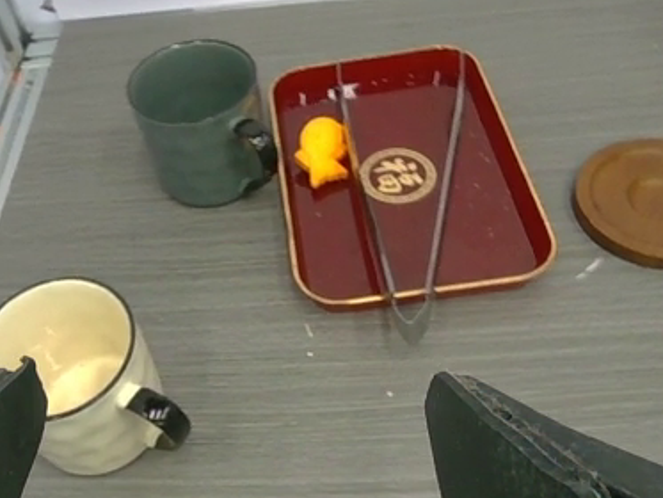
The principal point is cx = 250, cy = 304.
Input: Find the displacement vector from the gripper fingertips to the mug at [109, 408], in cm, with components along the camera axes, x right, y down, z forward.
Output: (-6.8, 3.4, 20.3)
